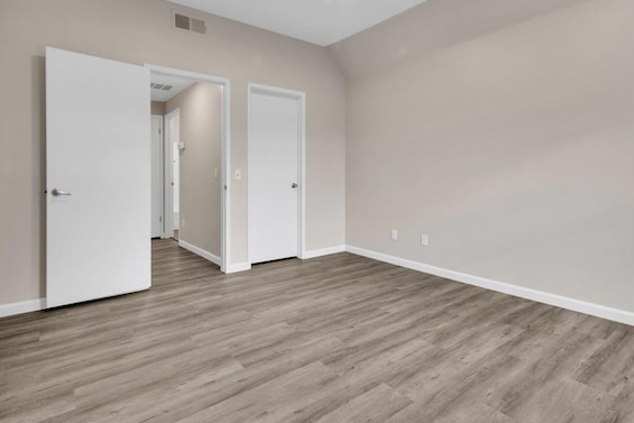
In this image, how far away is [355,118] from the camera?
16.6ft

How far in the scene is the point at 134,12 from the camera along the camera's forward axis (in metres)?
3.34

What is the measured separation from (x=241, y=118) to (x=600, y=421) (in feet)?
12.6

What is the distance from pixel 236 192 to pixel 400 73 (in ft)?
7.83

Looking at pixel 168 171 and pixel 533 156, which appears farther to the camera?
pixel 168 171

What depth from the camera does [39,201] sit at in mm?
2918

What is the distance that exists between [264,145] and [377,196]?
62.8 inches

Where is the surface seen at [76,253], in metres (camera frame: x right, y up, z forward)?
(-1.98, -0.34, 2.96)

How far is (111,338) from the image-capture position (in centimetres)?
243

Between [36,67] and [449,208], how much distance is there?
3979mm

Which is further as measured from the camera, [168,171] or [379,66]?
[168,171]

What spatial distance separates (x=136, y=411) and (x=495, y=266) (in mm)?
3235

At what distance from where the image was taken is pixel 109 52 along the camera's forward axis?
10.5ft

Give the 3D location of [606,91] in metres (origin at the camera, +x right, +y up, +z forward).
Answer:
(2.18, 0.90, 2.84)

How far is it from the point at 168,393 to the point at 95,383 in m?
0.43

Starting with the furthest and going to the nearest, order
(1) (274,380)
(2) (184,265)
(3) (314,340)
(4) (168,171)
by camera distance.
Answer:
(4) (168,171) > (2) (184,265) > (3) (314,340) > (1) (274,380)

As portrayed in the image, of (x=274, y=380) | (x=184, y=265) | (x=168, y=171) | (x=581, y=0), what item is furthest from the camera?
(x=168, y=171)

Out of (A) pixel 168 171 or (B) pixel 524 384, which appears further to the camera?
(A) pixel 168 171

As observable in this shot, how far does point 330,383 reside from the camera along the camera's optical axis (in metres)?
1.93

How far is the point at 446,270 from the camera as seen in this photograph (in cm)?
401

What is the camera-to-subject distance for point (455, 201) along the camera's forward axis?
3.93 meters

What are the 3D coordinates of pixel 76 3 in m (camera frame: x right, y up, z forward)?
(-2.01, 1.74, 3.04)

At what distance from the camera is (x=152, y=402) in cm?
173
